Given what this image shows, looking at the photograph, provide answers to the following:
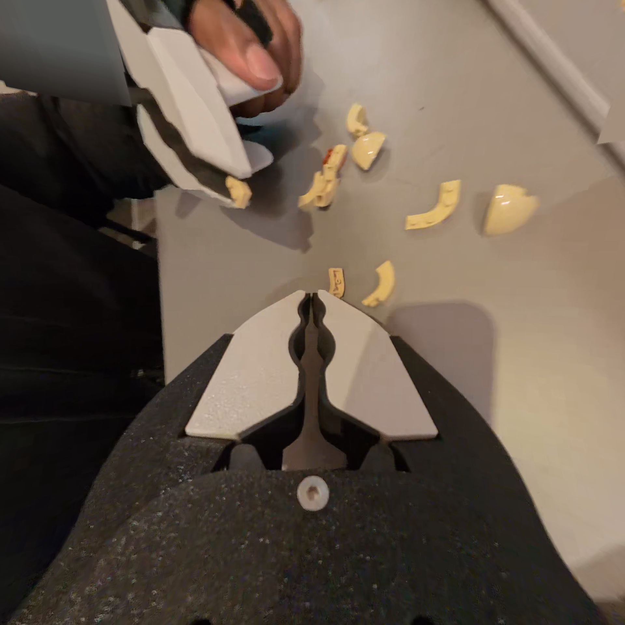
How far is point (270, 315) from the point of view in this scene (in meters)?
0.106

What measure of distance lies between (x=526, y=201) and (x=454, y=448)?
10.9 cm

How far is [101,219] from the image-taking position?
34.9 cm

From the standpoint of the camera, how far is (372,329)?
0.099 m

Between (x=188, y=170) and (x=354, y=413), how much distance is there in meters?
0.127

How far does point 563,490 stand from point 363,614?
106 mm

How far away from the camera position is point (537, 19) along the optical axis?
5.07 inches

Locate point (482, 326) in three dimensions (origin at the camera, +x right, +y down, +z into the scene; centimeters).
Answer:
(7.7, 0.6, 11.9)

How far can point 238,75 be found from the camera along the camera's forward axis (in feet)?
0.369

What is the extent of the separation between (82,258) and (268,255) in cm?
18.5

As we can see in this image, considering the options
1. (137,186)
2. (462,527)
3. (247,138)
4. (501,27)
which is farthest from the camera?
(137,186)

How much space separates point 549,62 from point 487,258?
0.096m

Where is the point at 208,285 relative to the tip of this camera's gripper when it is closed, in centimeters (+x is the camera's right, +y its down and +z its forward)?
(-8.9, -1.3, 7.9)

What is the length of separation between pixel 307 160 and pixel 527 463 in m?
0.213

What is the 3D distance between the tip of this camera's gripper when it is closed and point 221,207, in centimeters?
14.9

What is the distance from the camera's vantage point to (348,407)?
2.77 inches

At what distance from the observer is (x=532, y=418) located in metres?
0.104

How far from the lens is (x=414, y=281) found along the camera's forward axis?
0.452 ft

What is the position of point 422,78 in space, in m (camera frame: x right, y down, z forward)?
(0.066, -0.142, 0.159)

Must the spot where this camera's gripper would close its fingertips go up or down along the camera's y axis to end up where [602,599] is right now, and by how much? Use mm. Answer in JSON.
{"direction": "down", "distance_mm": 105}

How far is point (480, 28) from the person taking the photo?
5.75 inches

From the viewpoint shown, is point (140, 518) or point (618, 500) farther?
point (618, 500)

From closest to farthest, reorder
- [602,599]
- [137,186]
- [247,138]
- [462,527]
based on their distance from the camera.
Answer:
1. [462,527]
2. [602,599]
3. [247,138]
4. [137,186]

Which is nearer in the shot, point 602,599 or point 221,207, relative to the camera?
point 602,599

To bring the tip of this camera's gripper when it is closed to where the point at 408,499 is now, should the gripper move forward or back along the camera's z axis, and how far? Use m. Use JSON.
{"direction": "back", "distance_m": 0.095}

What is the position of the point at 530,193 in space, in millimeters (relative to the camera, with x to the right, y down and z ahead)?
(99, -54, 119)

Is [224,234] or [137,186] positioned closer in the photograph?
[224,234]
